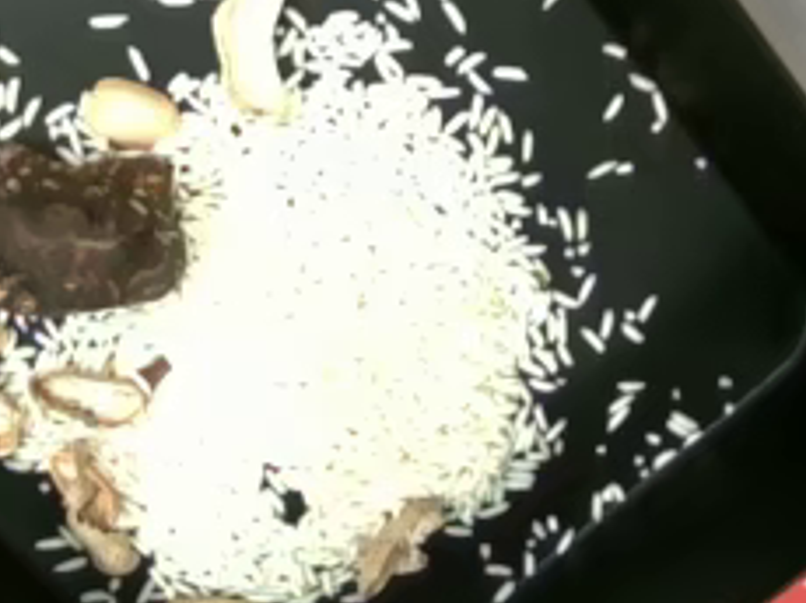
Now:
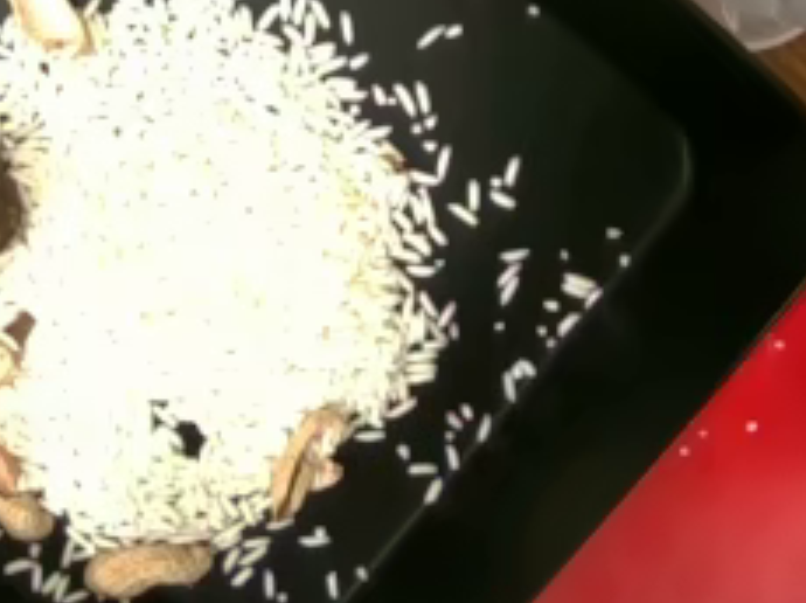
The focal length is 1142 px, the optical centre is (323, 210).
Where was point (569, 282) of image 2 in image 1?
[674, 420]
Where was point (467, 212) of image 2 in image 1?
[597, 338]
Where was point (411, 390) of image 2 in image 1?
[507, 495]
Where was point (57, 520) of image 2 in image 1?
[144, 560]
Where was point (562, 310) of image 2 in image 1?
[662, 444]
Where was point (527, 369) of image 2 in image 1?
[617, 494]
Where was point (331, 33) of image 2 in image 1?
[511, 148]
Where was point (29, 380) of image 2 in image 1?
[150, 422]
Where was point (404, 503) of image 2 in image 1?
[475, 599]
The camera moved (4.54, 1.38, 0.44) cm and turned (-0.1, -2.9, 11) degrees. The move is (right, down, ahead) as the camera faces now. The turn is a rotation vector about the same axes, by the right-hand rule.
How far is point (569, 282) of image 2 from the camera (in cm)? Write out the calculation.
Match in image 1: (674, 420)
Lens distortion: small
With the camera's turn undone = (674, 420) rotated by (0.1, 2.9, -11) degrees = (772, 344)
Parallax in x = 772 - 569 = 203 px
Pixels from centre = 772 - 323 = 449 px
Depth = (focal length * move right - pixels from centre * move ahead) / parallax = (1142 * 4.54 - 449 * 0.44) / 203 = (5184.68 - 197.56) / 203 = 4987.12 / 203 = 24.6 cm
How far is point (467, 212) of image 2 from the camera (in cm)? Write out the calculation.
Match in image 1: (597, 338)
Lens distortion: small
With the camera's turn undone = (597, 338) rotated by (0.1, 2.9, -11) degrees = (678, 277)
Parallax in x = 678 - 467 = 211 px
Pixels from centre = 678 - 323 = 355 px
Depth = (focal length * move right - pixels from centre * move ahead) / parallax = (1142 * 4.54 - 355 * 0.44) / 211 = (5184.68 - 156.2) / 211 = 5028.48 / 211 = 23.8 cm
